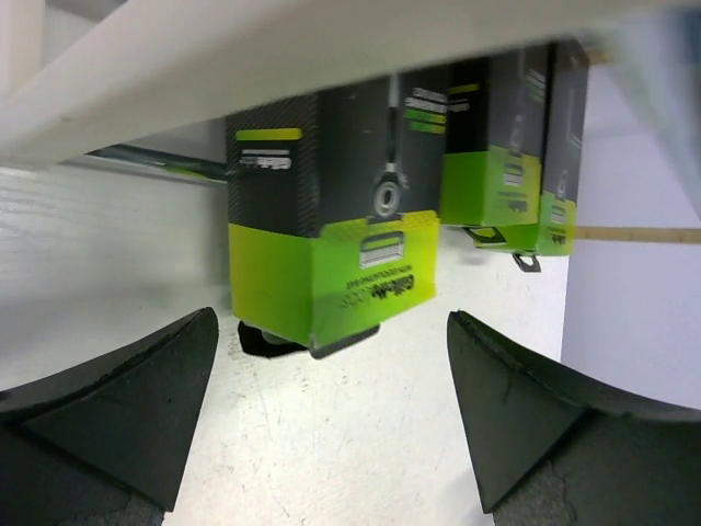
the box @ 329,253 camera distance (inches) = 6.7
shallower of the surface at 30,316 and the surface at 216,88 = surface at 216,88
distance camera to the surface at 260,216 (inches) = 6.9
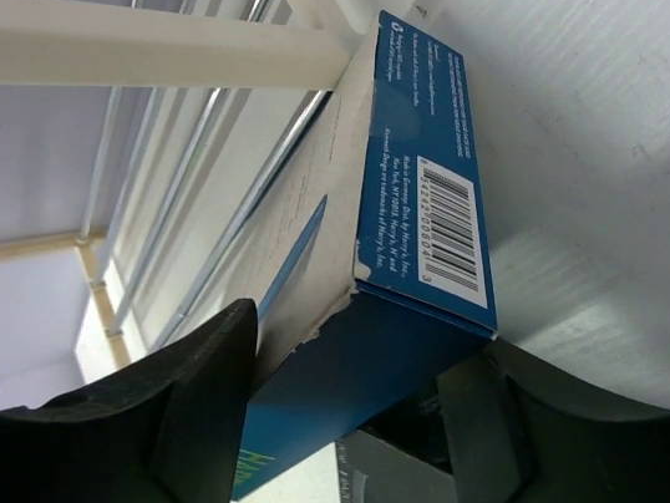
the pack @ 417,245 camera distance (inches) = 3.9
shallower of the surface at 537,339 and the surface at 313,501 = surface at 537,339
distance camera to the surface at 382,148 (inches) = 4.5
